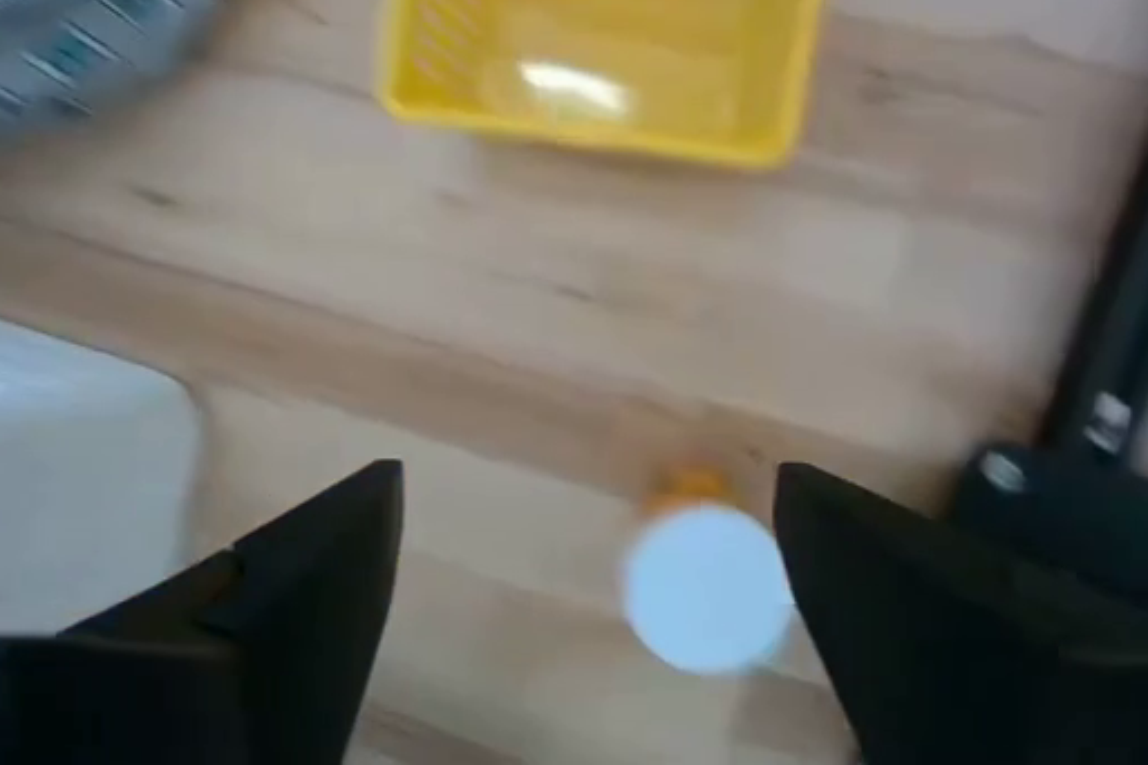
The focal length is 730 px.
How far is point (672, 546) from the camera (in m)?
0.195
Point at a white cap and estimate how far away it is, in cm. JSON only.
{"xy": [706, 587], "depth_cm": 19.3}
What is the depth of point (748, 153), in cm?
19.0
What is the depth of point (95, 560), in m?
0.303
